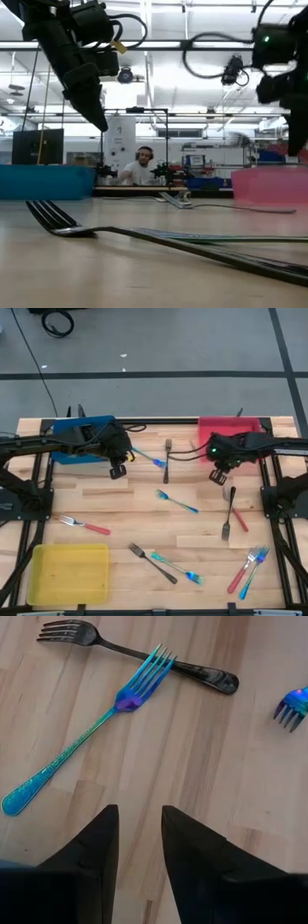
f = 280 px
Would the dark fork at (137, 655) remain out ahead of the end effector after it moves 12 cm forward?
Yes.
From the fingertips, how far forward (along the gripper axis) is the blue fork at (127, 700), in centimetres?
16.8 cm.
